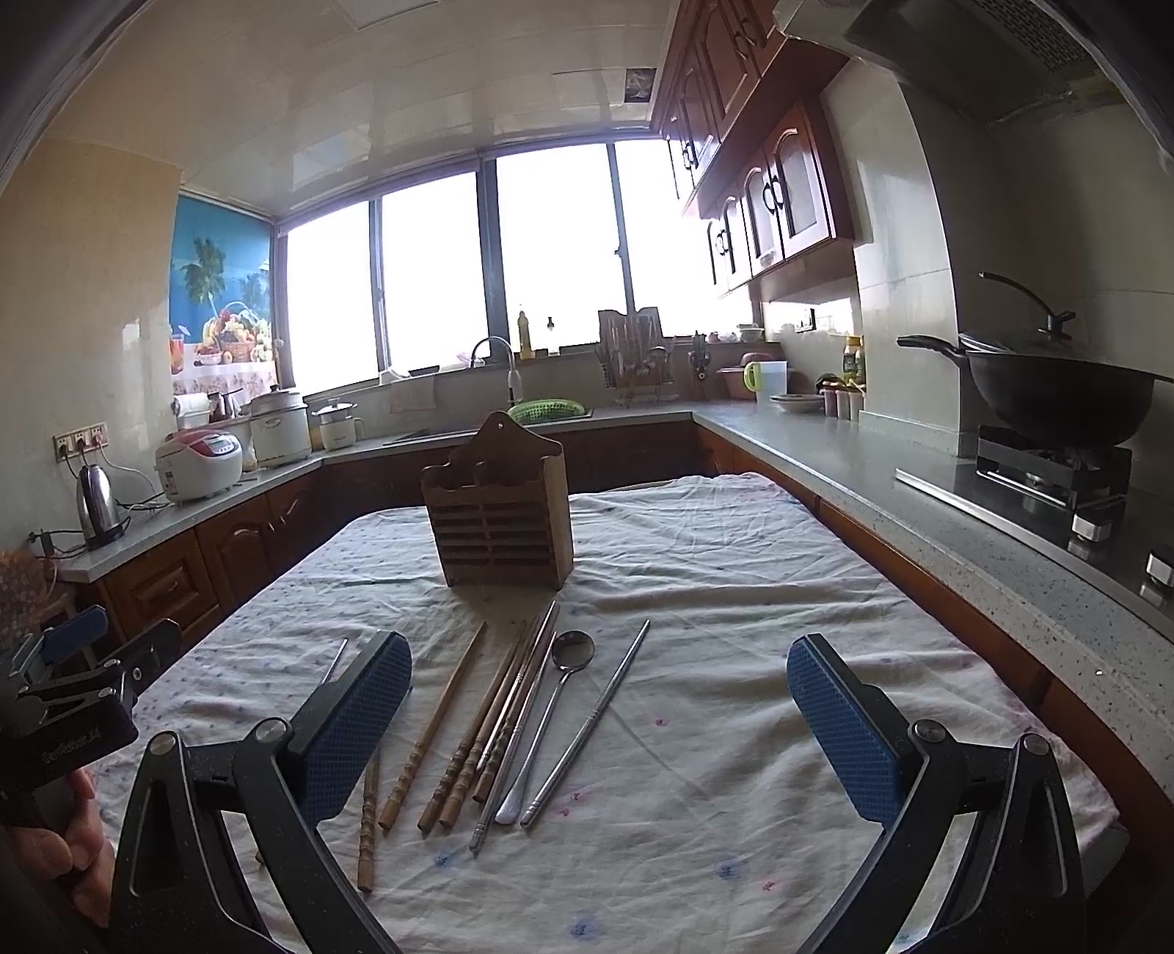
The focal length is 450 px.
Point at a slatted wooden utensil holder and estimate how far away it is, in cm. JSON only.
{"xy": [499, 508], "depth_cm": 46.0}
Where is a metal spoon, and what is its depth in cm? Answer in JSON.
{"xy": [572, 647], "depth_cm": 34.2}
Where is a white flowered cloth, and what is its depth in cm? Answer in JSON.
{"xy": [703, 826], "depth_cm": 18.3}
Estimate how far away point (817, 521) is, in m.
0.561
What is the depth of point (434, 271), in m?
2.036
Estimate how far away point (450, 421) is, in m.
2.017
